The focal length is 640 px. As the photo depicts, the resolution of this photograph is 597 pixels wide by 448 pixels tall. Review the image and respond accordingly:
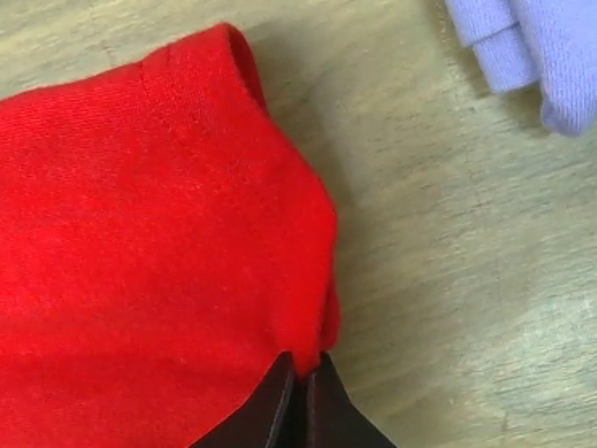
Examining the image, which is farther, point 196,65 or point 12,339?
point 12,339

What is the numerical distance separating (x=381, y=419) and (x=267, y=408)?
0.059 meters

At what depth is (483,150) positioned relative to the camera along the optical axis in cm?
14.1

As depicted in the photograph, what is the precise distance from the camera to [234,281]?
5.63 inches

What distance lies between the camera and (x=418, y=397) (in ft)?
0.500

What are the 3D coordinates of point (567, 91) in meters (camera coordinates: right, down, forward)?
(0.047, -0.023, 0.112)

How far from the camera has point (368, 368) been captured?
6.02 inches

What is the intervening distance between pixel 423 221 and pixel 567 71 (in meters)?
0.047

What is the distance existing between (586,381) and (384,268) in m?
0.056

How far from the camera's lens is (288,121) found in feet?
0.479

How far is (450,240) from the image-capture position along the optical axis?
14.5cm

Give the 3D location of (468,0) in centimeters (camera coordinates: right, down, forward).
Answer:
(3.1, -4.0, 11.7)

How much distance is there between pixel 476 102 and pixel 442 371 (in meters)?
0.063

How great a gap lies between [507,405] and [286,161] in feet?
0.261

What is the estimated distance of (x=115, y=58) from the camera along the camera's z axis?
0.149 meters

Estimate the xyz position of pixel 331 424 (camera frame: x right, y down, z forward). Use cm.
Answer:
(0.5, 3.1, 9.7)

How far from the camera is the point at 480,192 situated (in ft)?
0.468

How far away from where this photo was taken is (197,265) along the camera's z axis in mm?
143

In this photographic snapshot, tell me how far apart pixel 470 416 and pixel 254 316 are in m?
0.059
